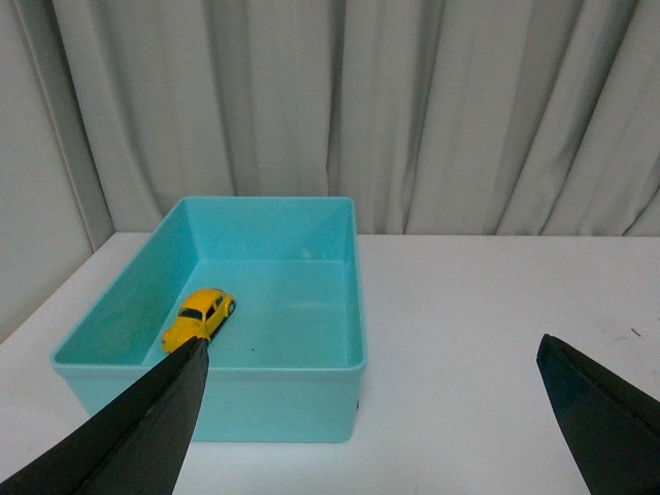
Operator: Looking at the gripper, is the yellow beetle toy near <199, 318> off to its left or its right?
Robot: Left
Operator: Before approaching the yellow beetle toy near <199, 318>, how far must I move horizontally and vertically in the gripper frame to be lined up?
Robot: Left by 5.7 inches, then down by 8.1 inches
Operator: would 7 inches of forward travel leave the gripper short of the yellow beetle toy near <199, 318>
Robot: Yes
